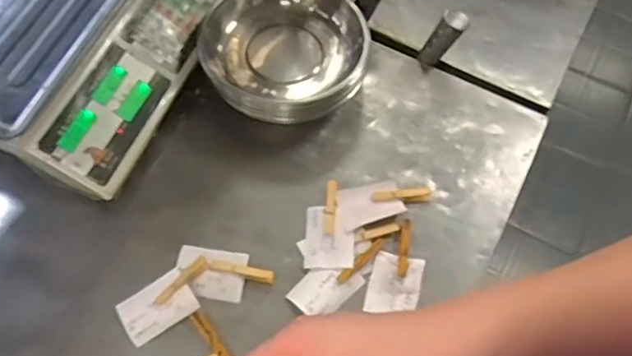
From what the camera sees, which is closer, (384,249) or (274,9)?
(384,249)

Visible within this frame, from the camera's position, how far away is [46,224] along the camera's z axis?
66.6 cm

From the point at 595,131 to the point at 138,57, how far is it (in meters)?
1.39

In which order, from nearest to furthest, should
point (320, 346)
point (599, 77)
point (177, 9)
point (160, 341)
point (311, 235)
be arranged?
point (320, 346) → point (160, 341) → point (311, 235) → point (177, 9) → point (599, 77)

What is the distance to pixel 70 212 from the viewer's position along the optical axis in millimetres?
676

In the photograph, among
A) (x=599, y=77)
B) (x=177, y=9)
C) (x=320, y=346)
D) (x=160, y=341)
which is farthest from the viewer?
(x=599, y=77)

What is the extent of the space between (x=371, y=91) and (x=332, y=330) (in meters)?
0.51

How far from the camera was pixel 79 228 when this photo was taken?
67.0 centimetres

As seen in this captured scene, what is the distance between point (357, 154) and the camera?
74.4cm

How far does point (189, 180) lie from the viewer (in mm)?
703

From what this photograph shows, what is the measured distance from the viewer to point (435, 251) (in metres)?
0.68

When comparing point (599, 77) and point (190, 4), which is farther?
point (599, 77)

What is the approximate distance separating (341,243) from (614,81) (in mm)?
1471

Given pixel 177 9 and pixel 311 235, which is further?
pixel 177 9

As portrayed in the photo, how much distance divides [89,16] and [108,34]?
0.097 ft

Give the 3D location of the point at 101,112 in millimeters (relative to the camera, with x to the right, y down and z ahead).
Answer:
(-253, -78, 677)

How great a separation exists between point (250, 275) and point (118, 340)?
153 mm

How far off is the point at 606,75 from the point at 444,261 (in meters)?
1.39

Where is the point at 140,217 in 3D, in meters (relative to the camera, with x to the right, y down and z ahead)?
(-0.209, 0.047, 0.685)

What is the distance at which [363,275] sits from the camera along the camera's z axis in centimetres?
66.0

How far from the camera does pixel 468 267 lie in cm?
67.7

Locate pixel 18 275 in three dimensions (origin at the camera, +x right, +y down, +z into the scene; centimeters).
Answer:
(-33.0, 10.8, 63.4)

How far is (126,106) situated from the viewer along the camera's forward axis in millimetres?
693
